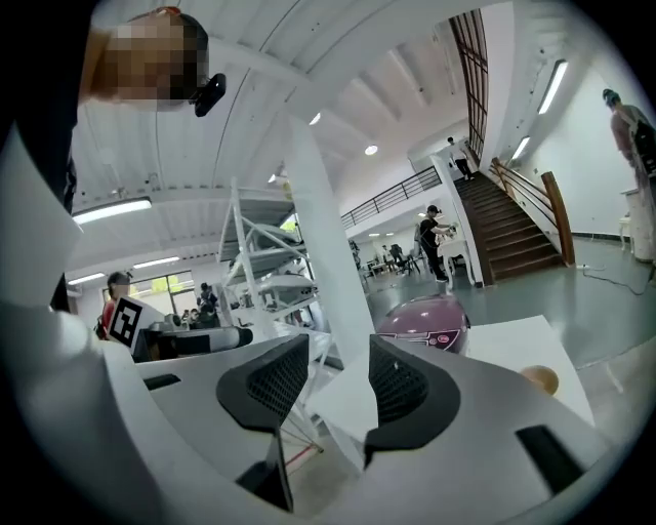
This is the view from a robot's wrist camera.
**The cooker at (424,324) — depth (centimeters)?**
That's 34.8 cm.

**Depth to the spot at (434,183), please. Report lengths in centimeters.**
The camera is 538.3 cm from the spot at (434,183).

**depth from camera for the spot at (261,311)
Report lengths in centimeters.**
The camera is 85.9 cm from the spot at (261,311).

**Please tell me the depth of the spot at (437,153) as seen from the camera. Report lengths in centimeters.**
Close to 514.3 cm.

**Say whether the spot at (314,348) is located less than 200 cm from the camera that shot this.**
Yep.

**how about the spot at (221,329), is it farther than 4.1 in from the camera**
Yep.

